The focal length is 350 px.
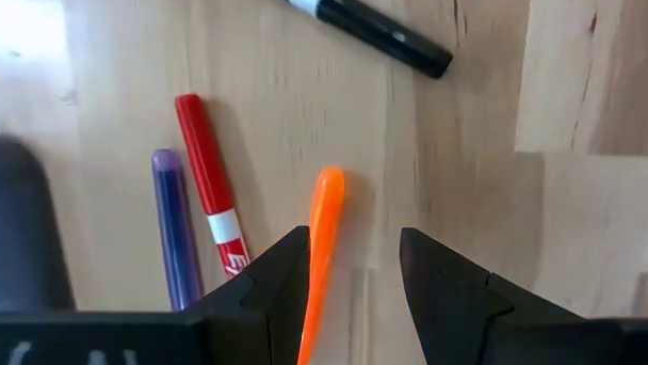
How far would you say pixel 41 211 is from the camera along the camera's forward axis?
0.521 ft

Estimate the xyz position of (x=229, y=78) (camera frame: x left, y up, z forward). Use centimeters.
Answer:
(3.6, 4.0, 13.4)

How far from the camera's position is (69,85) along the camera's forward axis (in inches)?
5.93

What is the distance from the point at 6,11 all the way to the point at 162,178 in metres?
0.10

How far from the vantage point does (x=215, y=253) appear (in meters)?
0.15

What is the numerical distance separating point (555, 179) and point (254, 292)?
0.10 m

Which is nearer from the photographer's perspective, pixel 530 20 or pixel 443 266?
pixel 443 266

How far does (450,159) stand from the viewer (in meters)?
0.12

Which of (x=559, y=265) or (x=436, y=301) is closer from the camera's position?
(x=436, y=301)

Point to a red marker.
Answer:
(208, 176)

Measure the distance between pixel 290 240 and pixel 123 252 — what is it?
0.11 metres

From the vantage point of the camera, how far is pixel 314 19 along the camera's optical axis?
0.403 feet

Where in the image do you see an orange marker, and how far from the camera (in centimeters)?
[322, 247], 12.9 centimeters

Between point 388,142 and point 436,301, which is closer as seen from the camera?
point 436,301

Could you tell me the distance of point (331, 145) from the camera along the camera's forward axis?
0.13 meters

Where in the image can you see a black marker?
[370, 28]

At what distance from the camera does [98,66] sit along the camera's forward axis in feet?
0.48

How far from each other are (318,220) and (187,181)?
2.31 inches

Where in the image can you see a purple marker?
[176, 219]

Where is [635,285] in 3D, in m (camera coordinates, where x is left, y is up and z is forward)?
(-0.104, -0.034, 0.112)

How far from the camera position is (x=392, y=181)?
0.12 metres
